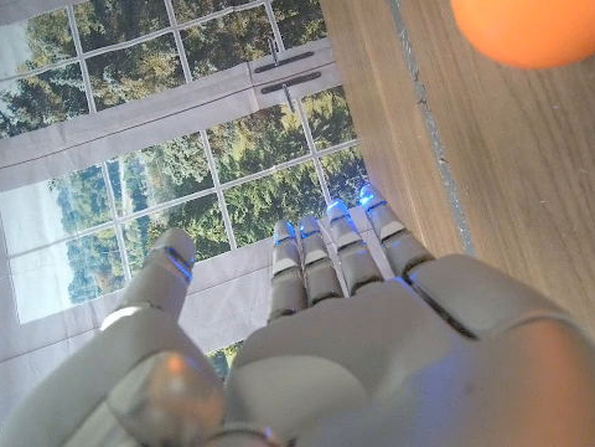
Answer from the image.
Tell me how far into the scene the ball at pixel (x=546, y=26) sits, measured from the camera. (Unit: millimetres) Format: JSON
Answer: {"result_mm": 85}
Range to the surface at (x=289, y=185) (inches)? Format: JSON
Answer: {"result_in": 21.5}
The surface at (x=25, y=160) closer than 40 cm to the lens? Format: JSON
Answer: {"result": false}
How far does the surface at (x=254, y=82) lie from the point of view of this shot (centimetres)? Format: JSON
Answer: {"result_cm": 57.5}
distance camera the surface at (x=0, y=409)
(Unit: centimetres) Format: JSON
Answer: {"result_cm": 50.1}
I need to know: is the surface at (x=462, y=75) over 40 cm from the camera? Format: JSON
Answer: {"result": false}
